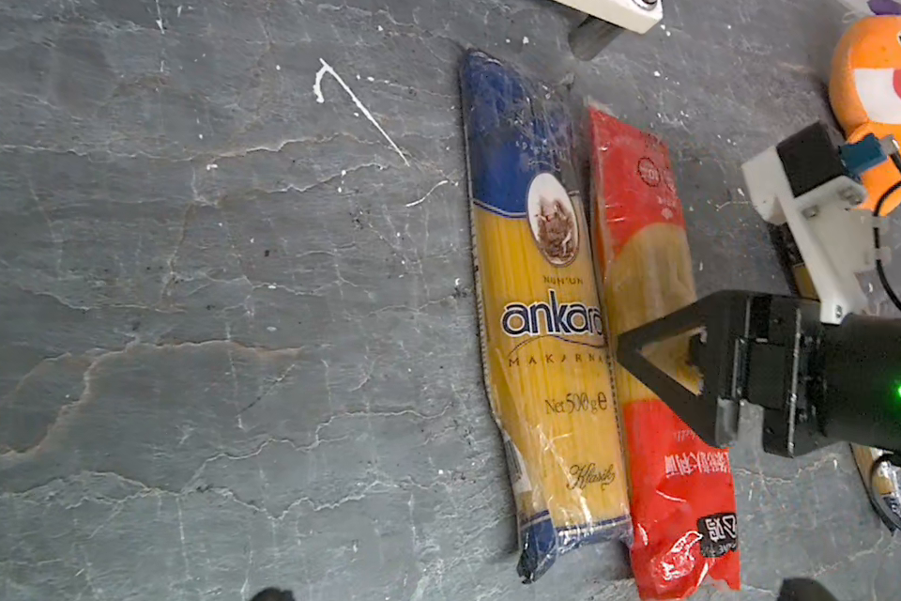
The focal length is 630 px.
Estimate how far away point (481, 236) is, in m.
0.358
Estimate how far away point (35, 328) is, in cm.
23.8
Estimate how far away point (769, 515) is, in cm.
45.7
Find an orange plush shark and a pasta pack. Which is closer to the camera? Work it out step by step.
Orange plush shark: pixel (882, 69), depth ≈ 64.0 cm
Pasta pack: pixel (551, 390), depth ≈ 33.6 cm
Compare the depths: 33.6 < 64.0
Closer to the camera: pasta pack
